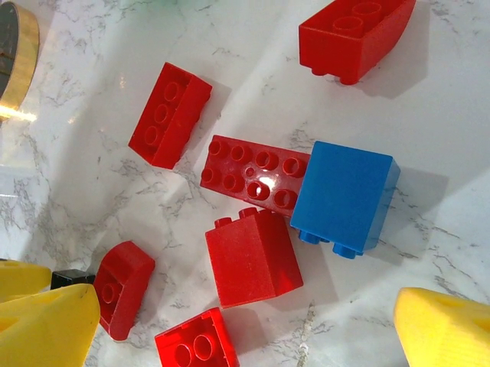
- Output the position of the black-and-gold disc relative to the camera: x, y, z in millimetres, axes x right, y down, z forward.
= (-270, -189, 359)
